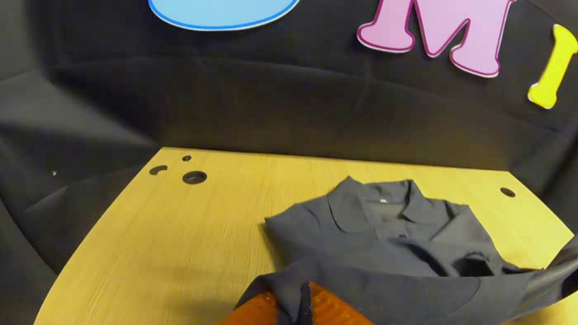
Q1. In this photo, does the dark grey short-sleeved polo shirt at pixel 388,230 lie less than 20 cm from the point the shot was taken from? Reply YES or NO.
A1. NO.

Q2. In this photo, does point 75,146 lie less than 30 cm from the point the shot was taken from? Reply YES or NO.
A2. NO.

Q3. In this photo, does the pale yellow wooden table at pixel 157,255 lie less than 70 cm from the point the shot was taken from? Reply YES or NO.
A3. YES.

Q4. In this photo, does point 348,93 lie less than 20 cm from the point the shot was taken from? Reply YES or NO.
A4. NO.

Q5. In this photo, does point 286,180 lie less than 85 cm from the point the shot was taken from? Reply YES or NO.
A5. YES.

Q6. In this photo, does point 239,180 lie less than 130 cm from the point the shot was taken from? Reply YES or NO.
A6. YES.

